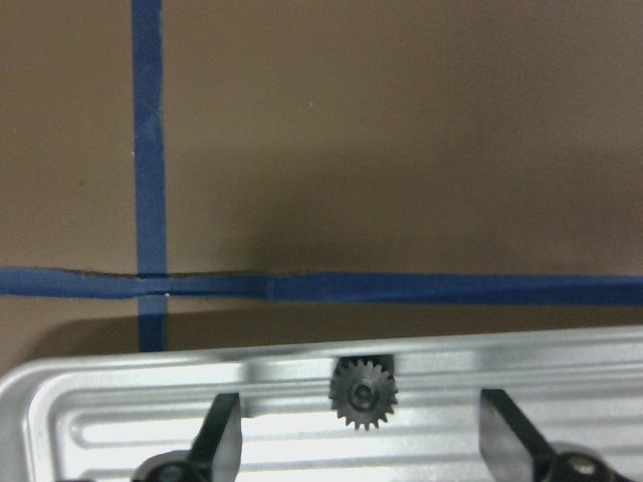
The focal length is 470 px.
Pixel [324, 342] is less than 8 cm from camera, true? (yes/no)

No.

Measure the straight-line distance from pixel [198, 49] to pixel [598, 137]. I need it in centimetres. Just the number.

13.3

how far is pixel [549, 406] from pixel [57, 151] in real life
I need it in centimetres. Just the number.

18.6

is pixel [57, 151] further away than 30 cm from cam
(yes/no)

No.

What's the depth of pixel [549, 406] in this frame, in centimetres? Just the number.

15.5

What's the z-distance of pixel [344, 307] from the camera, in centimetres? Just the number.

15.7

